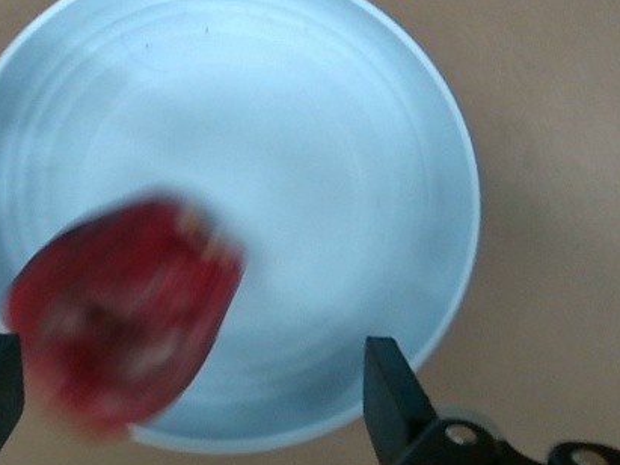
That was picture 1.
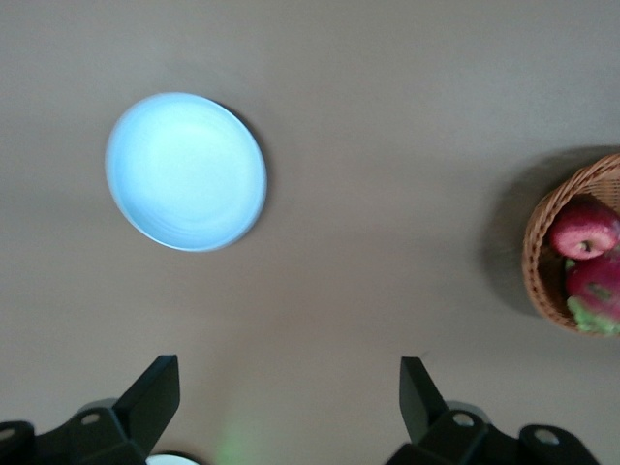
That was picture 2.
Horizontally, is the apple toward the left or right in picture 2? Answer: Right
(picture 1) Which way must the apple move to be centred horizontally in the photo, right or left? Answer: Right
